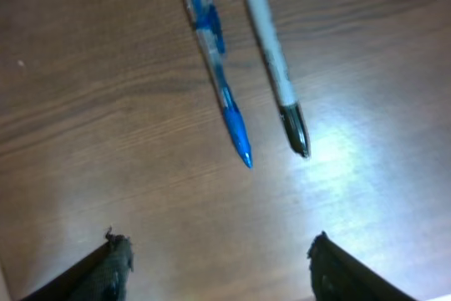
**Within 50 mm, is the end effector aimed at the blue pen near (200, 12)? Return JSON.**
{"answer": false}

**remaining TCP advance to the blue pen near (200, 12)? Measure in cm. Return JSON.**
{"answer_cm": 12.2}

